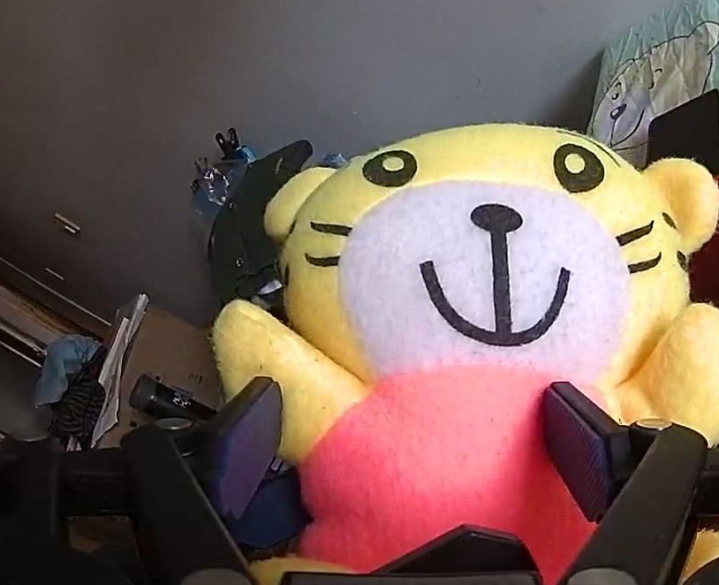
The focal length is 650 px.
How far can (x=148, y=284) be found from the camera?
1758 mm

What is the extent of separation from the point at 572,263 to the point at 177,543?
0.103 metres

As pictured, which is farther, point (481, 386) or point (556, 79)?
point (556, 79)

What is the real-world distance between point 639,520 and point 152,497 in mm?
58

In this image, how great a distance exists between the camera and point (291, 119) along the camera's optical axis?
0.935m

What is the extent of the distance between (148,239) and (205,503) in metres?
1.486

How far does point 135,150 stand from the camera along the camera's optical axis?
114.6cm

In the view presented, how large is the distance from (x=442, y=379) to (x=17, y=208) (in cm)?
176.8

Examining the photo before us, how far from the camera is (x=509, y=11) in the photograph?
2.119 ft

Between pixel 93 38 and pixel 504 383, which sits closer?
pixel 504 383

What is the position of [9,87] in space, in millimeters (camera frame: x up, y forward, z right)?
(372, 1091, -680)

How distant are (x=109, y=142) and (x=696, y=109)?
1.024 metres

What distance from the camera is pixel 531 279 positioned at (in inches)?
5.38

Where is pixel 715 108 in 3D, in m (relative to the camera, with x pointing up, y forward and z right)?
(0.136, 0.433, 0.269)

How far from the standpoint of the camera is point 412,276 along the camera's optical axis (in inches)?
5.53

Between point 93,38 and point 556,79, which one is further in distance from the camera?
point 93,38

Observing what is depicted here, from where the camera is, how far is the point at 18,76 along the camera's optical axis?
104.4cm

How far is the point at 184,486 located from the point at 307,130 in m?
0.906

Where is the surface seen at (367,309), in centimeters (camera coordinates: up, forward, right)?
(-0.4, 13.9, 0.2)

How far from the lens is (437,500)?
0.409ft

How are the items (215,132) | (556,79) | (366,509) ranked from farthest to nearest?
(215,132), (556,79), (366,509)

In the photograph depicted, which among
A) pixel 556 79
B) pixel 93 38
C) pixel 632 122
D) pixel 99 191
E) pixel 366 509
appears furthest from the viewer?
pixel 99 191

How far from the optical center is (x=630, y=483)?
0.076 metres
